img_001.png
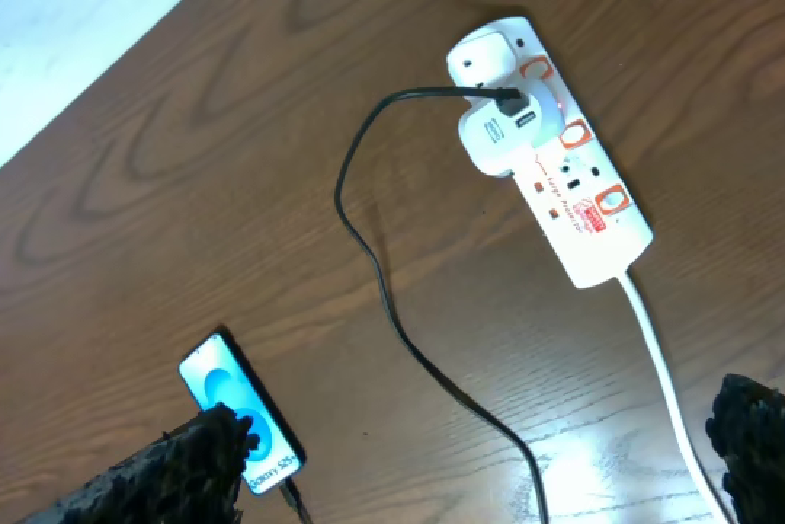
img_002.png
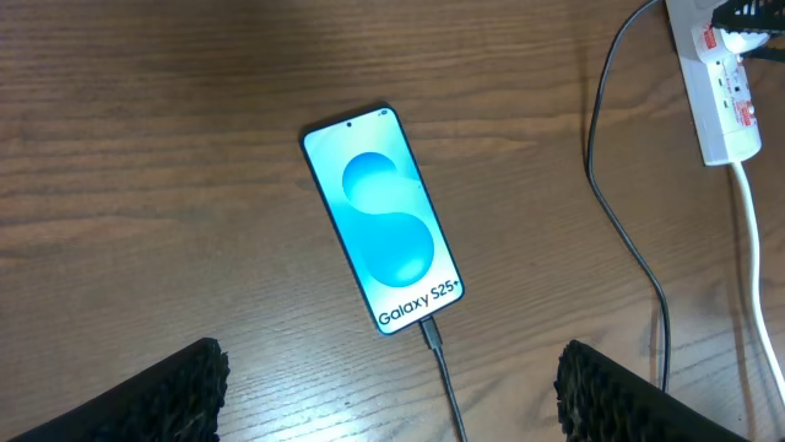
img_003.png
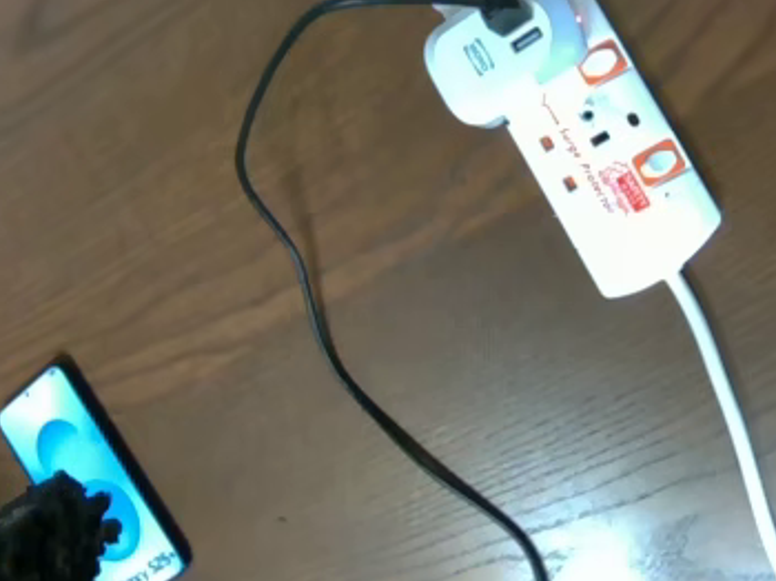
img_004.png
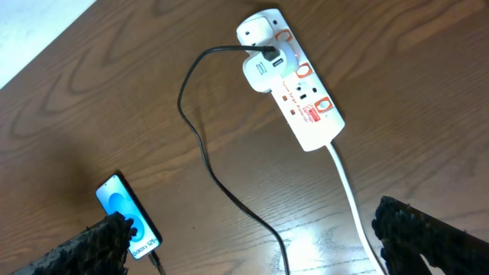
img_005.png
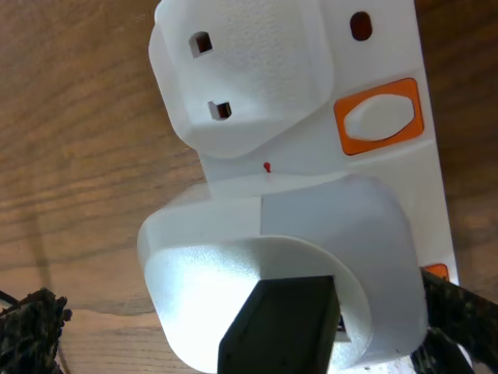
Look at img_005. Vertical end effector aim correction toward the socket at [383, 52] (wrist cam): up
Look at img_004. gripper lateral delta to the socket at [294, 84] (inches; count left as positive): -3
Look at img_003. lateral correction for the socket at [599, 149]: right
